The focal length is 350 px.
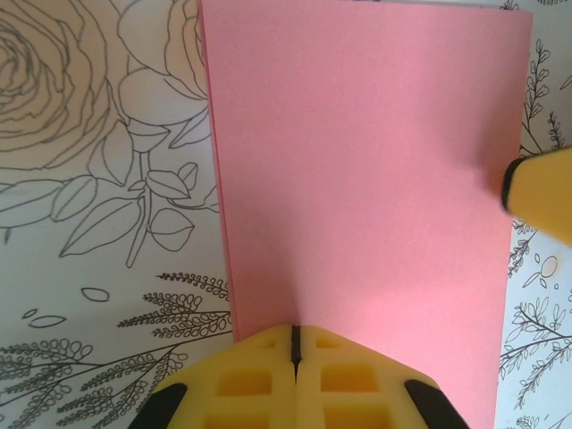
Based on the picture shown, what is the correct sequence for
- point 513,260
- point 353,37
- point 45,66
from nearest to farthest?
1. point 45,66
2. point 353,37
3. point 513,260

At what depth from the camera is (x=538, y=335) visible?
0.461ft

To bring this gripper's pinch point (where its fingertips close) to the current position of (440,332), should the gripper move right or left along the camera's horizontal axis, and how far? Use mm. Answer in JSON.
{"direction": "right", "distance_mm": 49}

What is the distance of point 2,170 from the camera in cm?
6.2

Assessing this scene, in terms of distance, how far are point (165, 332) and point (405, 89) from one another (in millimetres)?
85

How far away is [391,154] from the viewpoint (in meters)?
0.093

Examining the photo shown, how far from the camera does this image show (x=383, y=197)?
96 mm

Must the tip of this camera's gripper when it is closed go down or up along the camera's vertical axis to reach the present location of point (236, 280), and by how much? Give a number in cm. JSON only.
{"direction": "up", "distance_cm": 1.9}

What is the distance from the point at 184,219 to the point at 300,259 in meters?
0.031

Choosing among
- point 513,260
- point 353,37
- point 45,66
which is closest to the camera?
point 45,66

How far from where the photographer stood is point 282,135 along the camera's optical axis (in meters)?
0.081

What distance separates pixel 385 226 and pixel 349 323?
3.0 centimetres

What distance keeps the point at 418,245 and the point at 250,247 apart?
0.172ft

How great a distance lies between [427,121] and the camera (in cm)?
9.6

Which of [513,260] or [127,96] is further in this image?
[513,260]

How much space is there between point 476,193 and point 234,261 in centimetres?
7.9

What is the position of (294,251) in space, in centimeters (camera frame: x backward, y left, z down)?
(-8.9, -0.1, 0.9)

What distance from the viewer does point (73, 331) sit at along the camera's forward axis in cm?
7.3

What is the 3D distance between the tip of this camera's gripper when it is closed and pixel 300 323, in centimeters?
0.5

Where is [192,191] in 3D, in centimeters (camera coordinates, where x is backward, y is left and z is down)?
(-7.6, 2.1, -0.5)

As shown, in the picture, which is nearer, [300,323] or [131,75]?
[131,75]

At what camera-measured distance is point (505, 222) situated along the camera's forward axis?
0.117 m

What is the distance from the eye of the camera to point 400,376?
0.064m

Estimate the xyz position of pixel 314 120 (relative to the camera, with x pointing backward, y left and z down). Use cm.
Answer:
(-8.3, -0.6, -2.3)

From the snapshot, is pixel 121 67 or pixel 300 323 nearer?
pixel 121 67

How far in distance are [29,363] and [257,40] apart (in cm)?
8.3

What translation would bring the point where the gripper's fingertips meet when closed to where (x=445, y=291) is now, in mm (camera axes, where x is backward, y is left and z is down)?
(-20, -50, -9)
